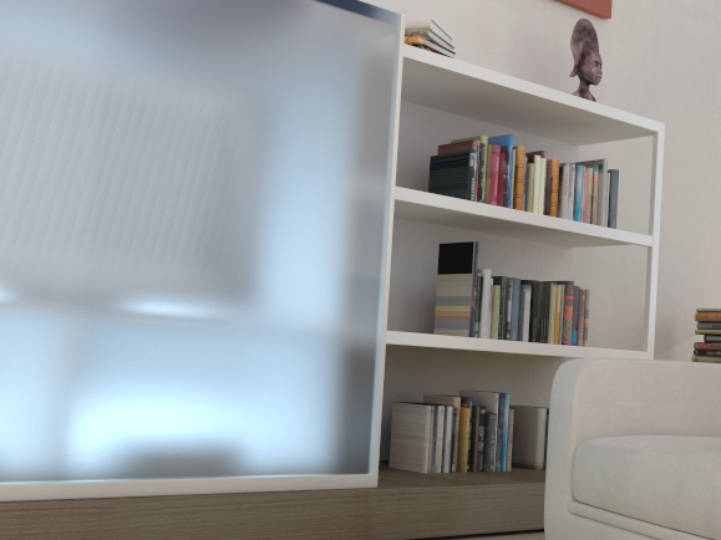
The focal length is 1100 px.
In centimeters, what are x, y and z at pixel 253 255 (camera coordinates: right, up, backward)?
(-28, 4, -295)

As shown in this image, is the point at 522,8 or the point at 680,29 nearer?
the point at 522,8

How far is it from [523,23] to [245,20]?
6.42 ft

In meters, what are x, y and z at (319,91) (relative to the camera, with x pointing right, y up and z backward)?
(-0.11, 0.50, -3.10)

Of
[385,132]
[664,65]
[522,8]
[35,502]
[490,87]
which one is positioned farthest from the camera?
[664,65]

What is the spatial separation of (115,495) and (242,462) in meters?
0.36

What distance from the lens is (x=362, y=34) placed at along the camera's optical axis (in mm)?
3199

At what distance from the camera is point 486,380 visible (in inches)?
174

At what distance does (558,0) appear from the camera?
4728 mm

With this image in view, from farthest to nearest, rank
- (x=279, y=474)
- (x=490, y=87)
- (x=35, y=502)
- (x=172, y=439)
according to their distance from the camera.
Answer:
(x=490, y=87) → (x=279, y=474) → (x=172, y=439) → (x=35, y=502)

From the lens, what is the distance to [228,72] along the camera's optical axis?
9.56 feet

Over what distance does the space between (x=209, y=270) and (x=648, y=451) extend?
46.7 inches

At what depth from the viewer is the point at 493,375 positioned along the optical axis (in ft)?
14.6

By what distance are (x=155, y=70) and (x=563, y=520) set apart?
152 centimetres

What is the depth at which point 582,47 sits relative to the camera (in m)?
4.46

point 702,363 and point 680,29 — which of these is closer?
point 702,363

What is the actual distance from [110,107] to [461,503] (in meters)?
1.57

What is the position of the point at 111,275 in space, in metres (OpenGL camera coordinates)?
(-0.60, -0.01, -2.69)

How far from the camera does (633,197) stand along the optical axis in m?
5.04

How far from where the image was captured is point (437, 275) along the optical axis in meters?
3.99

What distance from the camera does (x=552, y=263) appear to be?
468 centimetres

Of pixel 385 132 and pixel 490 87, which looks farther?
pixel 490 87

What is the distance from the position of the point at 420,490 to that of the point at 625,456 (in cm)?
90
